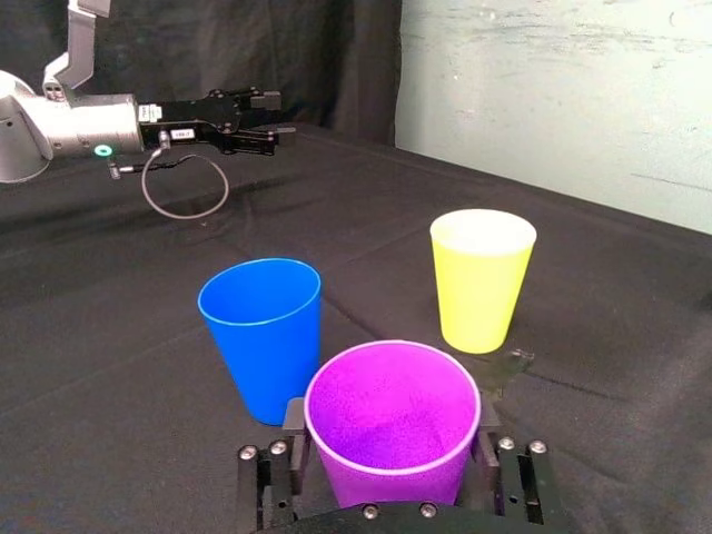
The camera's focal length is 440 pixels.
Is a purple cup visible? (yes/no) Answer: yes
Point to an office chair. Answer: not visible
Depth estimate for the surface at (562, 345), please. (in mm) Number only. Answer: 296
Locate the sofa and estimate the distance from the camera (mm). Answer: no sofa in view
